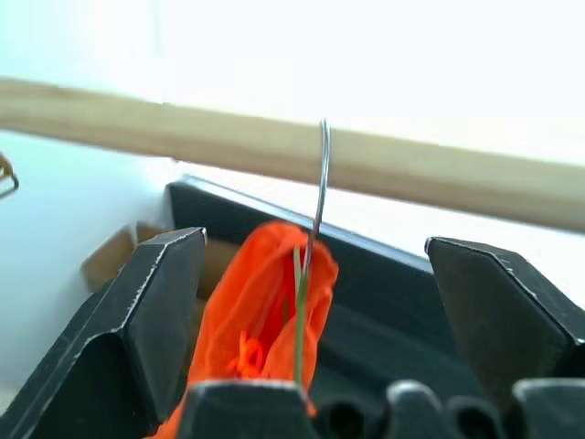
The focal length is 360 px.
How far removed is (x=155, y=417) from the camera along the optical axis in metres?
0.07

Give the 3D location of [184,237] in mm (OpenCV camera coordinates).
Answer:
(-26, 5, 91)

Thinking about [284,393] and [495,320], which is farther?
[495,320]

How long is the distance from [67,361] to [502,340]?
0.08m

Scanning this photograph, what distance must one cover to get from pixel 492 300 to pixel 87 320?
7.9 centimetres

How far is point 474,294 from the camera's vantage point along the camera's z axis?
82mm

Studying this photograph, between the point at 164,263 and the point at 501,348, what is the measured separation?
0.233 feet

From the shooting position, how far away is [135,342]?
0.06 meters

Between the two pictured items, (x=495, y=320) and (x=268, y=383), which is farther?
(x=495, y=320)

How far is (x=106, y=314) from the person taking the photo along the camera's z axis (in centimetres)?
6.2

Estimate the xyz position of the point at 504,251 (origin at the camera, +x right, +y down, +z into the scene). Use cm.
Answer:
(4.9, 0.8, 8.1)

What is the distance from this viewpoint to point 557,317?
0.06 metres

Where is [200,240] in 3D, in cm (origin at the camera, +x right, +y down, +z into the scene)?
(-2.5, 0.7, 10.4)

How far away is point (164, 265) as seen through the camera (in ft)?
0.25

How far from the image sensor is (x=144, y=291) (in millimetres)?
67

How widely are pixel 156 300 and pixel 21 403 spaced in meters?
0.03

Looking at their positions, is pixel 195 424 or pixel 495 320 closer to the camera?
pixel 195 424

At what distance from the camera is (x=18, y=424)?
0.05 metres

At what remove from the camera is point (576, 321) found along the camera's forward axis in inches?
2.41

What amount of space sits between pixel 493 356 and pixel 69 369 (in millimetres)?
79
